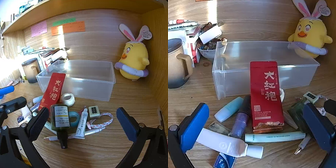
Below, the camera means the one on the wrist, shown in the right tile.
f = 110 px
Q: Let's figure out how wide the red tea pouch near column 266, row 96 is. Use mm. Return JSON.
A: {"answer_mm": 50}
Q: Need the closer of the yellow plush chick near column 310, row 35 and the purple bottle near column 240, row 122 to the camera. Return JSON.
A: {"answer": "purple bottle"}
